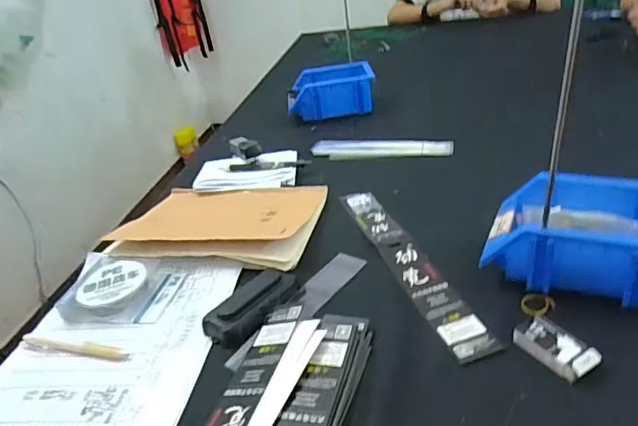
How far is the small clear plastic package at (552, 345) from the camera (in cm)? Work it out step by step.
Edges: (518, 325), (591, 371)
True size parallel to the image plane ~ 7.6 cm
Apparent size = sqrt((591 - 518)**2 + (371 - 325)**2) = 86 px
Focal length ~ 500 px
Distance from the camera = focal length * true size / apparent size = 500 * 7.6 / 86 = 44.2 cm
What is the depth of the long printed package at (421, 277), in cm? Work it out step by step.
Edges: (347, 194), (485, 356)
True size parallel to the image plane ~ 25.1 cm
Apparent size = sqrt((485 - 347)**2 + (356 - 194)**2) = 213 px
Distance from the camera = focal length * true size / apparent size = 500 * 25.1 / 213 = 58.9 cm
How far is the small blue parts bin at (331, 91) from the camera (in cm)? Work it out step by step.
Edges: (287, 98), (372, 86)
True size parallel to the image plane ~ 17.6 cm
Apparent size = sqrt((372 - 287)**2 + (98 - 86)**2) = 86 px
Distance from the camera = focal length * true size / apparent size = 500 * 17.6 / 86 = 102.3 cm
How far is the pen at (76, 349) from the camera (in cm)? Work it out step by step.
Edges: (22, 338), (129, 356)
True size parallel to the image plane ~ 10.8 cm
Apparent size = sqrt((129 - 22)**2 + (356 - 338)**2) = 109 px
Distance from the camera = focal length * true size / apparent size = 500 * 10.8 / 109 = 49.5 cm
